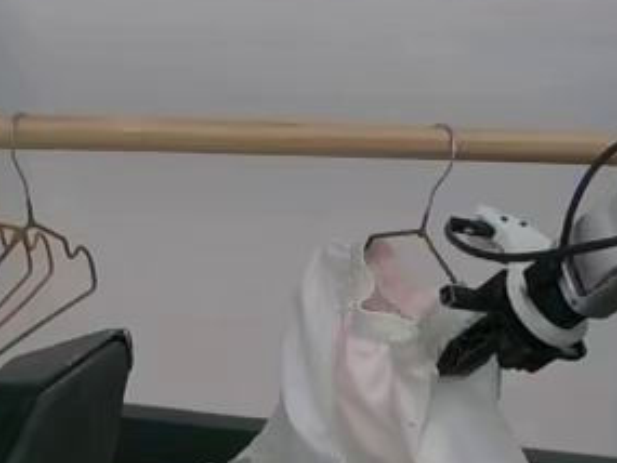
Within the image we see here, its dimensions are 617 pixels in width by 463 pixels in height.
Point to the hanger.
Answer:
(423, 226)

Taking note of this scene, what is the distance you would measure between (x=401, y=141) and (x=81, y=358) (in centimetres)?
65.6

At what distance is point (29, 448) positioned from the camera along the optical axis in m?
0.072

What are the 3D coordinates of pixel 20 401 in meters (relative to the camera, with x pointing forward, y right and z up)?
(0.076, -0.026, -0.015)

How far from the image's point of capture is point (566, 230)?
0.560m

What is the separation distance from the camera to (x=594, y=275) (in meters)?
0.514

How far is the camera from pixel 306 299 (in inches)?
30.11

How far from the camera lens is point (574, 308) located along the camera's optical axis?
534 millimetres

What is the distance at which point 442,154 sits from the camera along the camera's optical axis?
736 mm

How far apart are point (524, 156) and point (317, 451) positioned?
1.003 feet

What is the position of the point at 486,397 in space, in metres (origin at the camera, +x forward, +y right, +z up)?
(0.639, 0.135, -0.126)

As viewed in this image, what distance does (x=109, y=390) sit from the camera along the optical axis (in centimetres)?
9.6

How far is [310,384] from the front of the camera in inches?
29.27
